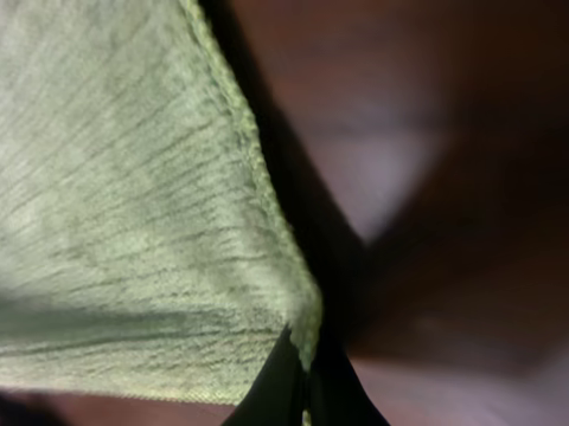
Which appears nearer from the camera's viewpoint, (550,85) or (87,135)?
(550,85)

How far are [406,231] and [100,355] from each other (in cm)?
13.7

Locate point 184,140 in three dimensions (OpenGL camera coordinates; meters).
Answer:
(-0.024, 0.018, -0.094)

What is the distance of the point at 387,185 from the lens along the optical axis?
6.7 centimetres

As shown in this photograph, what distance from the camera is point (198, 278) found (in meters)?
0.110

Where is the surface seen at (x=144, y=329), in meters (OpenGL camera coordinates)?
(-0.049, -0.041, -0.137)

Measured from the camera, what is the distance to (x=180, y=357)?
128 millimetres

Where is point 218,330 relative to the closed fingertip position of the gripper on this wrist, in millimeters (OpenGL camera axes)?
(-24, 0, -18)

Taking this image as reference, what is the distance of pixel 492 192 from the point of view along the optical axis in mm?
59

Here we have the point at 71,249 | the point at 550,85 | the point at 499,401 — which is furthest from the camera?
the point at 71,249

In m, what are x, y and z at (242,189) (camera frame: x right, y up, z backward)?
(-0.009, 0.005, -0.089)

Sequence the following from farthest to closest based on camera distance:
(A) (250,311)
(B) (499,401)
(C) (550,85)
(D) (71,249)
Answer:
(D) (71,249)
(A) (250,311)
(B) (499,401)
(C) (550,85)

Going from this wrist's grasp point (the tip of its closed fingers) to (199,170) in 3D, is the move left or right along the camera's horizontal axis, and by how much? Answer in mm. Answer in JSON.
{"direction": "left", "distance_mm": 26}

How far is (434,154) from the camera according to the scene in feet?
0.199

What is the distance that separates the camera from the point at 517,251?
6.0 centimetres

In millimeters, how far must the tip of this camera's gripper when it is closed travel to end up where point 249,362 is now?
23

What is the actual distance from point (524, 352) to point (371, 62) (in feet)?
0.189

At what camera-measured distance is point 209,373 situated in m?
0.122

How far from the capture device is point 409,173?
0.211 feet

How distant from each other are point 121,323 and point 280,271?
0.273 feet

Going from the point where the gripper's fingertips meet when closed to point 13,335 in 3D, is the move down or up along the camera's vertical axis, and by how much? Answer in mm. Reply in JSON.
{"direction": "down", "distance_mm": 24}

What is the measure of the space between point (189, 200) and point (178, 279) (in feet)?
0.093

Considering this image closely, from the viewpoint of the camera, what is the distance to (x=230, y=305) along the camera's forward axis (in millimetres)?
106

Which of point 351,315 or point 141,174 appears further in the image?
point 141,174

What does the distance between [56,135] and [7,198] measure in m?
0.055

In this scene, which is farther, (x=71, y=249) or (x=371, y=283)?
(x=71, y=249)

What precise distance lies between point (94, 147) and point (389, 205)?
0.293ft
